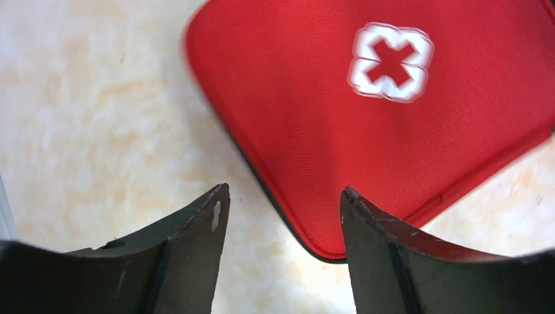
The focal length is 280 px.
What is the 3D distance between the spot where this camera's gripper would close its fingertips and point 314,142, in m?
0.071

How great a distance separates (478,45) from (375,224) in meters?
0.196

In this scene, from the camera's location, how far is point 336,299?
31.1cm

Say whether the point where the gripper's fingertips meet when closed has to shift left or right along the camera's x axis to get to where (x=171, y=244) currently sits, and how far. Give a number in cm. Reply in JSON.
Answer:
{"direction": "left", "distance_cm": 3.0}

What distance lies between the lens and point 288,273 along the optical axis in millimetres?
308

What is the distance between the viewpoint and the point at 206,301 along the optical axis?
0.110 m

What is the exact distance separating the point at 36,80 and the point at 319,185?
0.310 metres

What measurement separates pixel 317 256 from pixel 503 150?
163 millimetres

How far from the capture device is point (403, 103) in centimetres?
20.9

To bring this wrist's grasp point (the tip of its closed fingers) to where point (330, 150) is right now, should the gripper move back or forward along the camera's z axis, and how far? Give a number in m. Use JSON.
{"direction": "forward", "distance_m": 0.060}

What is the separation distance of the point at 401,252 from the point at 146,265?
0.061 metres

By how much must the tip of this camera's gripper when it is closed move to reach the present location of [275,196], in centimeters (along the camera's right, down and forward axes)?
(-0.5, 1.0, 6.3)

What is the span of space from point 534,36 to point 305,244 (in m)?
0.233

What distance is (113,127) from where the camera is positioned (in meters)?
0.295

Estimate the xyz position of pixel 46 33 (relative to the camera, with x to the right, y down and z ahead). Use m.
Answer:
(-0.243, -0.128, 0.289)

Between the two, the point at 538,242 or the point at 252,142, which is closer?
the point at 252,142

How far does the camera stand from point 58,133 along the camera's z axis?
0.293m

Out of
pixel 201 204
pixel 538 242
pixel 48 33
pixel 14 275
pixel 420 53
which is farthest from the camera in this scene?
pixel 538 242

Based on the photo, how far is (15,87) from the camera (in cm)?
29.0

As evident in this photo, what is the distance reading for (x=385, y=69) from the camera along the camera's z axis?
208 millimetres

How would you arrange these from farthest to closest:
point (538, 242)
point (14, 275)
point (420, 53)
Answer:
point (538, 242) → point (420, 53) → point (14, 275)

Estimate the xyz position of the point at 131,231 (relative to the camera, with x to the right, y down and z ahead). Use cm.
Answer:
(-16.1, 7.9, 30.0)

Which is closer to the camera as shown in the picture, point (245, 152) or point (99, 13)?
point (245, 152)

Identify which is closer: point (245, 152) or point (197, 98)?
point (245, 152)

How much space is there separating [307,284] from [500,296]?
0.955 feet

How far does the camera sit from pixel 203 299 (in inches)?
4.14

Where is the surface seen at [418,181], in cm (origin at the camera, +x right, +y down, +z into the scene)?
(10.3, 1.9, 21.2)
